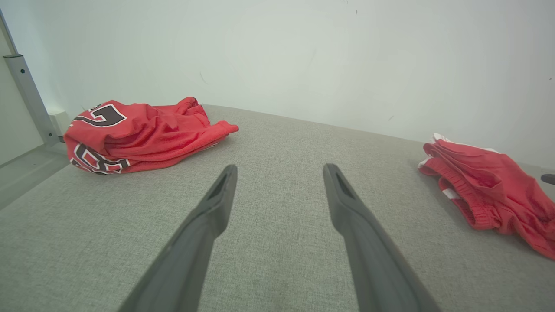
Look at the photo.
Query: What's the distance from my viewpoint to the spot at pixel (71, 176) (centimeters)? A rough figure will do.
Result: 26 centimeters.
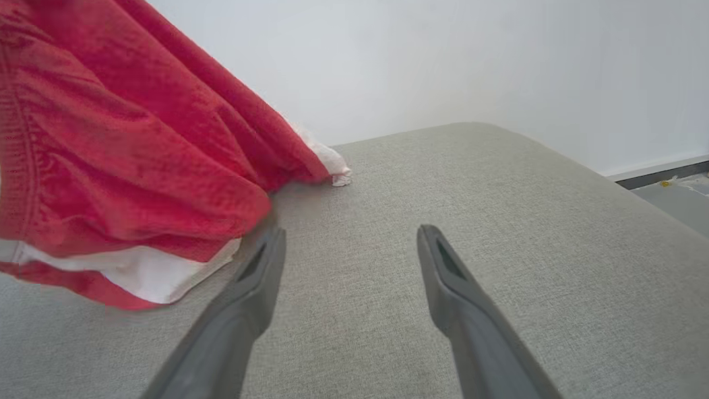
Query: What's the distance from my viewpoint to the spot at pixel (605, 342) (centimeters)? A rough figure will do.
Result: 19 centimeters.
